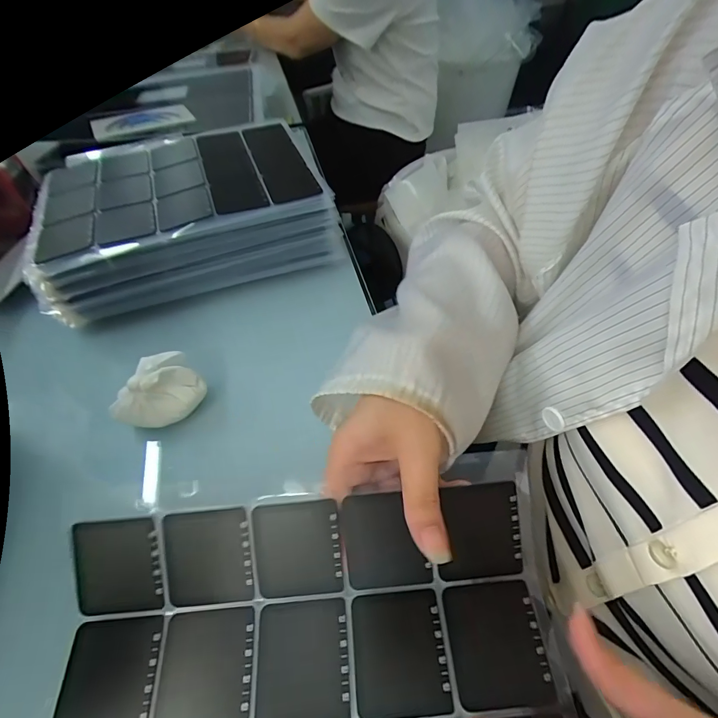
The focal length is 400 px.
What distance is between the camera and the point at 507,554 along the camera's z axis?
0.234 metres

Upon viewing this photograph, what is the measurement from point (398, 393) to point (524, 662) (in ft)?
0.518

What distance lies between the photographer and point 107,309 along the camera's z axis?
37.9 centimetres

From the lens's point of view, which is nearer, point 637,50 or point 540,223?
point 637,50

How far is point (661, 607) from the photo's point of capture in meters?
0.235

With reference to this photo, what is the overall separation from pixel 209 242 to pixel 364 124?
34.57 inches

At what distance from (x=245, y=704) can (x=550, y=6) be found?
8.101 feet

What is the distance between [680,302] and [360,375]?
0.162m

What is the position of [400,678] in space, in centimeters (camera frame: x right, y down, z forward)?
(2.2, 17.0, 21.2)

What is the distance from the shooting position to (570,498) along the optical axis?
29.6 centimetres

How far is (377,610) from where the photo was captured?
9.08 inches

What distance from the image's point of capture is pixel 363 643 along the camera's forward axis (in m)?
0.222

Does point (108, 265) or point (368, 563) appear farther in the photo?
point (108, 265)

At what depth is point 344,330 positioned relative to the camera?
0.476m

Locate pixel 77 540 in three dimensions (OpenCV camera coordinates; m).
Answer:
(-0.163, 0.105, 0.230)

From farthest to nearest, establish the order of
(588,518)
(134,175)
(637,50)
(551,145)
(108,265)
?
(134,175) → (108,265) → (588,518) → (551,145) → (637,50)

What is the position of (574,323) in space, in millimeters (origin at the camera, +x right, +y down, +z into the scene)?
(136, -22, 252)

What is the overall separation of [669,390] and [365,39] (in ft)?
2.973

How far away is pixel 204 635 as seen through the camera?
9.01 inches

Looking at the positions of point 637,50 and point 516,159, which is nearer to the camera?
point 637,50

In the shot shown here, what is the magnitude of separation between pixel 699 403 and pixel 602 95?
0.170m

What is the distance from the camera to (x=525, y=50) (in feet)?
4.752

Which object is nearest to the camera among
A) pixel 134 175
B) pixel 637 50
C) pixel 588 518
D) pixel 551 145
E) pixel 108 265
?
pixel 637 50
